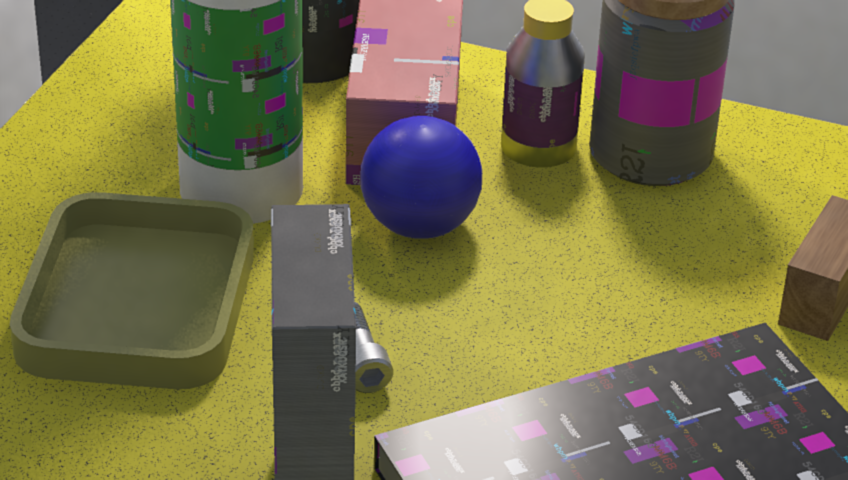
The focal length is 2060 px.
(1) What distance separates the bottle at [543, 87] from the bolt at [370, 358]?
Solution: 24 centimetres
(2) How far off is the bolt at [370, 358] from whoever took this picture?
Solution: 111 centimetres
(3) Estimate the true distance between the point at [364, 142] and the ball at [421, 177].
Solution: 8 centimetres
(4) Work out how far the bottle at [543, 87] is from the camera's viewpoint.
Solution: 127 centimetres
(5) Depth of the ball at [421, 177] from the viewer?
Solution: 119 centimetres
